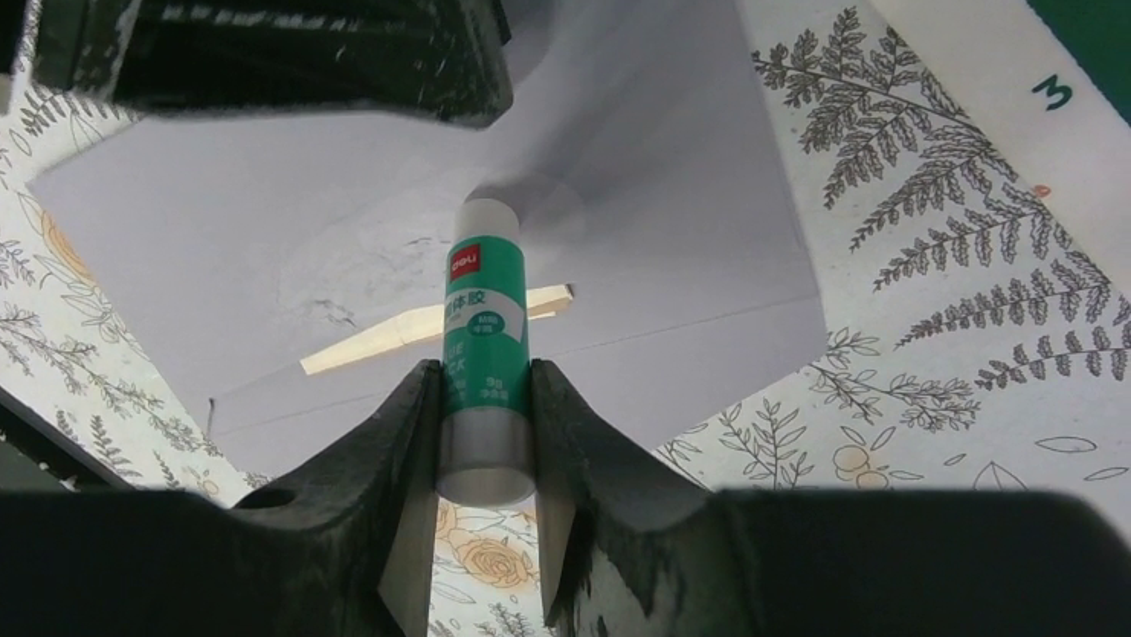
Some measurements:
**Question:** Does a 0.29 in opening suffice to grasp the green glue stick at <486, 434> across its width?
**Answer:** No

**Question:** I want to know how far the green glue stick at <486, 434> is from the camera. Round it.
**Answer:** Somewhere near 5 in.

